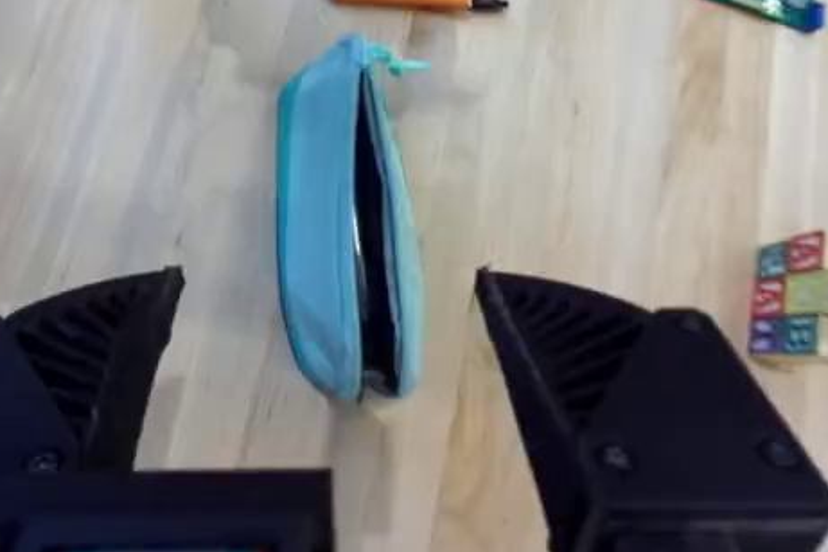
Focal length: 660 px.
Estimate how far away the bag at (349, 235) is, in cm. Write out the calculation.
Physical size: about 22.3 cm
Endpoints: (349, 400), (351, 36)
Apparent size = sqrt((351 - 349)^2 + (400 - 36)^2) = 364 px
Depth = focal length * physical size / apparent size = 660 * 22.3 / 364 = 40.4 cm
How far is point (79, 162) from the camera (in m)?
0.439
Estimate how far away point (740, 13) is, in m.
0.575
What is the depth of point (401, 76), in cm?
49.8
